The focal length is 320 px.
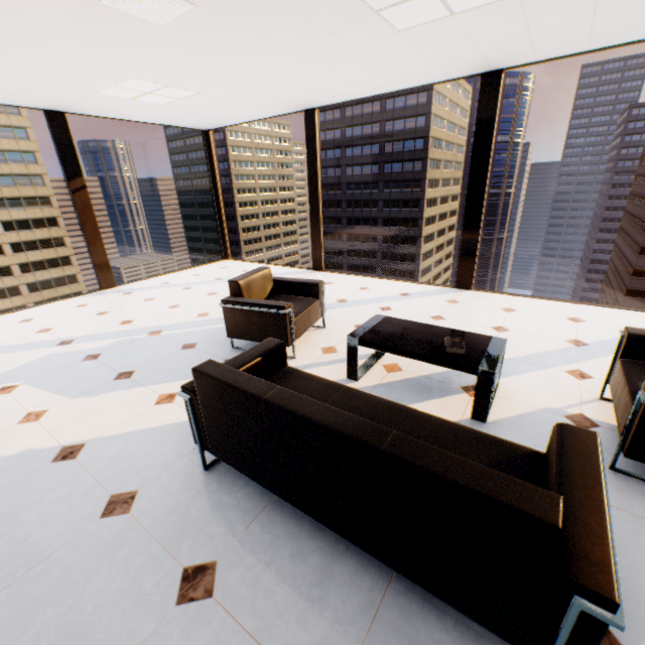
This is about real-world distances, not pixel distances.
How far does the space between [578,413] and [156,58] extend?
17.0 feet

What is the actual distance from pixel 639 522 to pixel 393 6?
387 cm

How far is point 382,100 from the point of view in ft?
193

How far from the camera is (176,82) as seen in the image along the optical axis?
163 inches

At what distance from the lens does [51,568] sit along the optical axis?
1595mm

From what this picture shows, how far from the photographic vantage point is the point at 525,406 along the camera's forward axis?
258cm

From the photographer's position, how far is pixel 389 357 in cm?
340

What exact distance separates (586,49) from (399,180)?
64.0 m

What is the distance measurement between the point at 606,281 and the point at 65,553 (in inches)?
3318

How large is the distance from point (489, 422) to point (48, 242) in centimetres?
7546

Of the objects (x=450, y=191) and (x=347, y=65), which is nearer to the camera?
(x=347, y=65)

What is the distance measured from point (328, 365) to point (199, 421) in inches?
62.0

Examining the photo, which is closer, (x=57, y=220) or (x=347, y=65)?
(x=347, y=65)

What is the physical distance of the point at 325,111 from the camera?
215 ft

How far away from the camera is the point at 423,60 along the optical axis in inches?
150

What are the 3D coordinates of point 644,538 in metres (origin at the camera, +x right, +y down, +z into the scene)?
(1.61, 1.08, 1.61)

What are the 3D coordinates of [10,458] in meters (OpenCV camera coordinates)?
(-2.22, 0.96, 2.29)

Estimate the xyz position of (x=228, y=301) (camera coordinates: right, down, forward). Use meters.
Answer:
(-1.00, -0.22, 3.41)

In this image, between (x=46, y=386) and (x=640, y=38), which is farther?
(x=640, y=38)

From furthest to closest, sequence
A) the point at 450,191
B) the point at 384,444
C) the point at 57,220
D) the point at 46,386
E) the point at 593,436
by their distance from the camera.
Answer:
the point at 450,191 → the point at 57,220 → the point at 46,386 → the point at 593,436 → the point at 384,444

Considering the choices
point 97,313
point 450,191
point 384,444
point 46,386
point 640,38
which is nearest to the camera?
point 384,444

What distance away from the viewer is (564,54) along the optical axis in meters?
3.81

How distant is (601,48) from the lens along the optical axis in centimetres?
366
